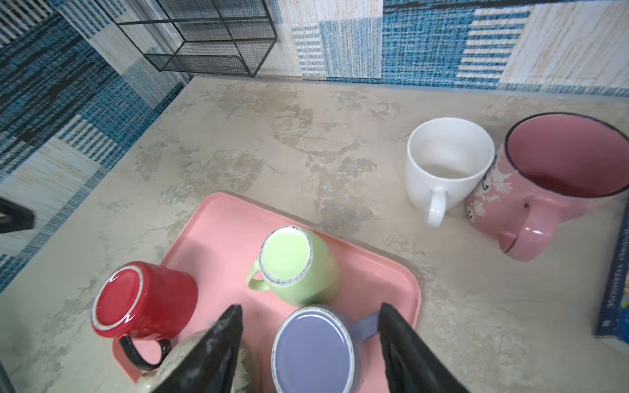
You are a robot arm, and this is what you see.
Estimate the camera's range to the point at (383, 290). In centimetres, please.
27.5 centimetres
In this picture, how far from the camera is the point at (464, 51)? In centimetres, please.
38.5 centimetres
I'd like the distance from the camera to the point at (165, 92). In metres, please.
0.709 metres
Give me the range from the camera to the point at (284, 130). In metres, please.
0.468 metres
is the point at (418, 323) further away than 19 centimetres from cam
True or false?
true
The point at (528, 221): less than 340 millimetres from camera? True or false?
true
